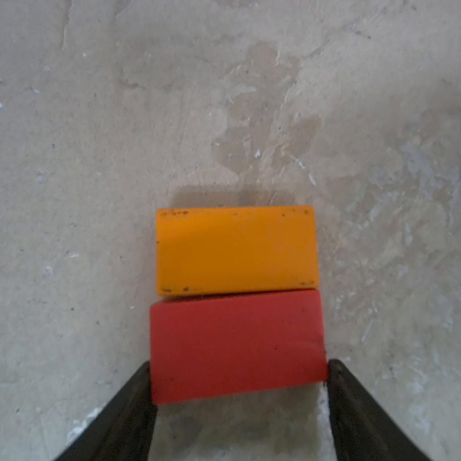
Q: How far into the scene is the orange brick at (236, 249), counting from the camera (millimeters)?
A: Roughly 92 mm
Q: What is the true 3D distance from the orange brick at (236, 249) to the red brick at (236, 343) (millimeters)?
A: Roughly 30 mm
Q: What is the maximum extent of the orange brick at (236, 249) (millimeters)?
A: Roughly 57 mm
